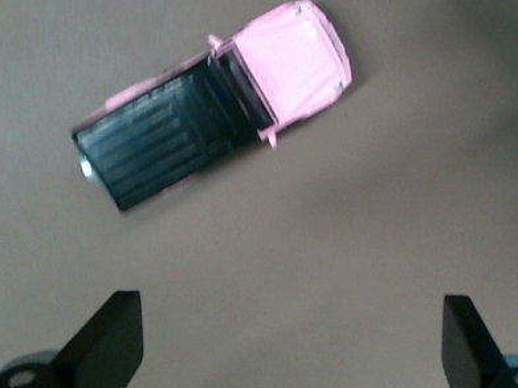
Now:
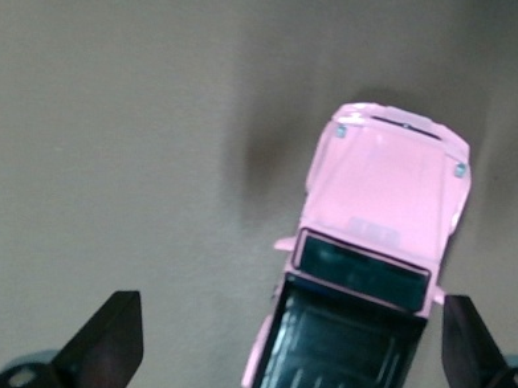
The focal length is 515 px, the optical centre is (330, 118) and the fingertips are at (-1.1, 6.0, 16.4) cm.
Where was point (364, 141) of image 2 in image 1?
[303, 27]
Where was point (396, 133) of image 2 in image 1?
[323, 38]
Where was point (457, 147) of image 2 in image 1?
[346, 74]
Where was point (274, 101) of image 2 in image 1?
out of view
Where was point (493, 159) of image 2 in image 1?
[355, 103]
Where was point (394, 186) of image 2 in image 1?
[300, 64]
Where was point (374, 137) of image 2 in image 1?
[309, 29]
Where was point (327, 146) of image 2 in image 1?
[282, 13]
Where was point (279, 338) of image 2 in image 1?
[173, 82]
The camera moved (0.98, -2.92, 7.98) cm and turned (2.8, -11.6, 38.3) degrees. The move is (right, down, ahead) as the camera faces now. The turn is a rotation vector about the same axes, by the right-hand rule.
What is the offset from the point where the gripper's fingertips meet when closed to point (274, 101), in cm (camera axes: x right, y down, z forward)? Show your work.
In image 1: out of view, so can't triangulate
Estimated depth ≈ 17.5 cm
Right of the camera = (x - centre x) * depth / focal length = (274 - 330) * 17.5 / 515 = -1.9 cm
Down from the camera = (y - centre y) * depth / focal length = (101 - 118) * 17.5 / 515 = -0.6 cm
From the fingertips = (right, down, depth) - fingertips = (-1.9, -0.6, 17.5) - (-1.1, 6.0, 16.4) = (-0.8, -6.6, 1.1) cm
Between the fingers? no
